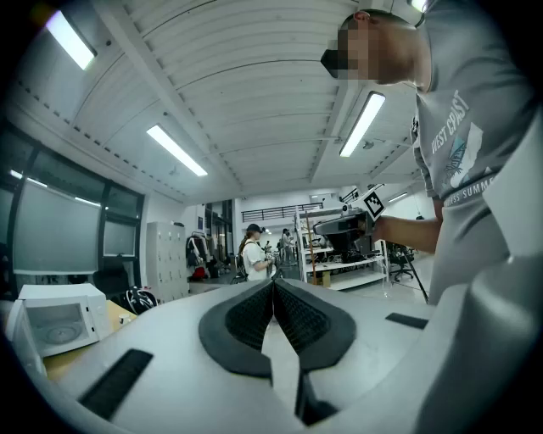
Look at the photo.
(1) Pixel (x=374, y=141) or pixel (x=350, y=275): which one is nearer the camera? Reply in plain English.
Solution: Of the two, pixel (x=374, y=141) and pixel (x=350, y=275), the one nearest the camera is pixel (x=374, y=141).
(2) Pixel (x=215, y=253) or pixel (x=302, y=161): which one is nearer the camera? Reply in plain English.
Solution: Of the two, pixel (x=215, y=253) and pixel (x=302, y=161), the one nearest the camera is pixel (x=302, y=161).
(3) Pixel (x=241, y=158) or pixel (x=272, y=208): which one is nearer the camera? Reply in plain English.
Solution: Of the two, pixel (x=241, y=158) and pixel (x=272, y=208), the one nearest the camera is pixel (x=241, y=158).
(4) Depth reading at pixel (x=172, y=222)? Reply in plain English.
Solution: In camera coordinates, pixel (x=172, y=222) has a depth of 2.62 m.
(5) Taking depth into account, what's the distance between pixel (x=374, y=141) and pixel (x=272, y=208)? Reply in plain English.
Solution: The distance from pixel (x=374, y=141) to pixel (x=272, y=208) is 3.43 m.
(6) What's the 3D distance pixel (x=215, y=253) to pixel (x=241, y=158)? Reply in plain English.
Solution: A straight line from pixel (x=215, y=253) to pixel (x=241, y=158) would be 3.47 m long.
